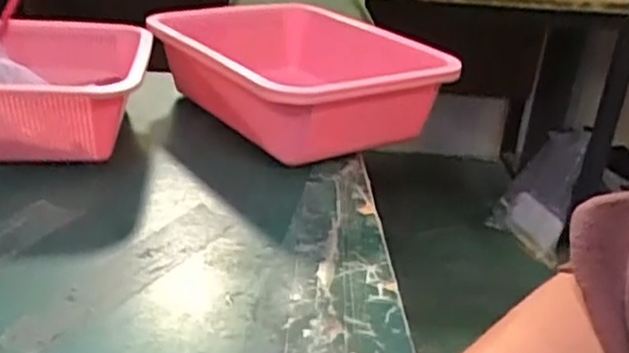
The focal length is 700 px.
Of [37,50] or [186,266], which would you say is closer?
[186,266]

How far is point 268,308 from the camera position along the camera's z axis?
450mm

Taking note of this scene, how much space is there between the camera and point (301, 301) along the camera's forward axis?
456 mm

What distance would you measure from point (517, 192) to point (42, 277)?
1.92 m

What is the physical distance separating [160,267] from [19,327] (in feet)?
0.34

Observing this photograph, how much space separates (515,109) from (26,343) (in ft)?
8.78

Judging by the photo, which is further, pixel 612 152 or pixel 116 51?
pixel 612 152

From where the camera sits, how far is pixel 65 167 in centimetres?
60.9

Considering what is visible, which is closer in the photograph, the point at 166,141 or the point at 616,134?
the point at 166,141

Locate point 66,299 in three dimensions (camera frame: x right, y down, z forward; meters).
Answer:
(-0.158, 0.078, 0.444)

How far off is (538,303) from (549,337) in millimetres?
33

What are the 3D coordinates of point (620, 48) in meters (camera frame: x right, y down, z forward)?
(0.874, -0.366, 2.034)

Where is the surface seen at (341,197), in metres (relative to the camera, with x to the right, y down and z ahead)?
(0.023, 0.018, 0.602)

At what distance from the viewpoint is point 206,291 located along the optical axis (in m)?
0.46

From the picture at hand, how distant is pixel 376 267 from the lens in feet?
1.66

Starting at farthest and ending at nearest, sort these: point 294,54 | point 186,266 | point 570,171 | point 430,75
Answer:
point 570,171 > point 294,54 > point 430,75 > point 186,266

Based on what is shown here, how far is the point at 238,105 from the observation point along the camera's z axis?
629 mm

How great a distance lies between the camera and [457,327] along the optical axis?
5.643 ft

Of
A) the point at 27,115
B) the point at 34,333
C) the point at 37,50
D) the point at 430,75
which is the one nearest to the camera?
the point at 34,333

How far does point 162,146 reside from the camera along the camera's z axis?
662 mm

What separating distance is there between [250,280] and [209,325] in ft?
0.18

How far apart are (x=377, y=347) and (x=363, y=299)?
0.164 ft

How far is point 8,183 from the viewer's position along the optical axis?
58.7 centimetres
